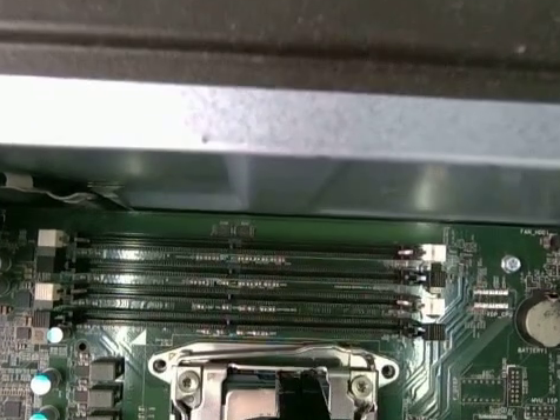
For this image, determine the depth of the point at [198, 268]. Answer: 7.6 inches
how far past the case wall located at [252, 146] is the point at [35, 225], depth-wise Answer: 5.8 inches
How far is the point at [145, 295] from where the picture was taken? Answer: 7.5 inches
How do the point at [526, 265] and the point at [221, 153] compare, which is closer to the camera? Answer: the point at [221, 153]
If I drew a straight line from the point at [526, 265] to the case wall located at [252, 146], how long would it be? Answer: 7.6 inches
